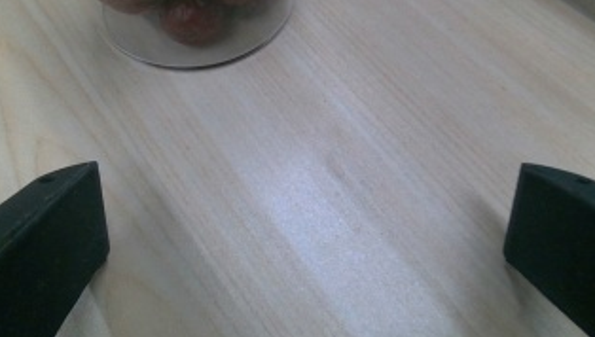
(1) Is the gap between the camera and the point at (342,61) smaller than 8 centimetres?
A. Yes
B. No
Solution: B. No
(2) What's the camera depth reading for the point at (565,19)?
A. 13.3 centimetres
B. 8.6 centimetres
Solution: A. 13.3 centimetres
(3) How far from the camera would you say the point at (406,171) is?
A. 10.8 centimetres
B. 1.1 centimetres
C. 5.0 centimetres
D. 2.4 centimetres
Solution: A. 10.8 centimetres
(4) Find the distance between the point at (190,93) and the point at (203,70). Answer in centimeters.
Solution: 0.9 centimetres
